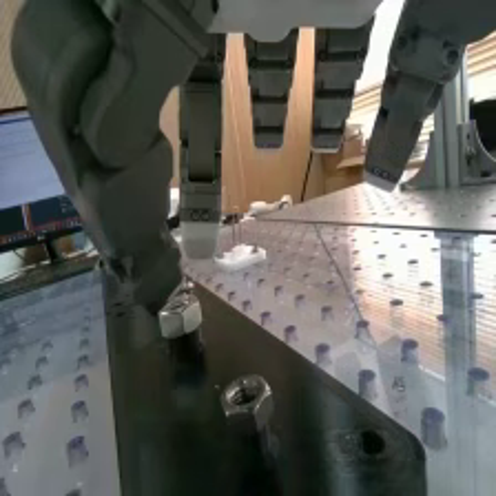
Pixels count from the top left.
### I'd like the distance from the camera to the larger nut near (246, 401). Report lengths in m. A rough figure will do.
Somewhere near 0.08 m.

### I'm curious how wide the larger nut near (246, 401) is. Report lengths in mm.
Something like 12 mm.

